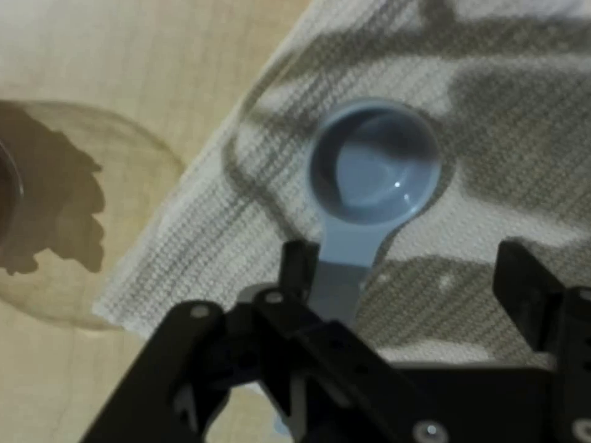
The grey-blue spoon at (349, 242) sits 0.144 meters from the camera.
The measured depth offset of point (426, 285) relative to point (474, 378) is 0.079 meters.
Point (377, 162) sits 0.142 meters from the camera.
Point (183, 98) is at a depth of 0.153 meters.
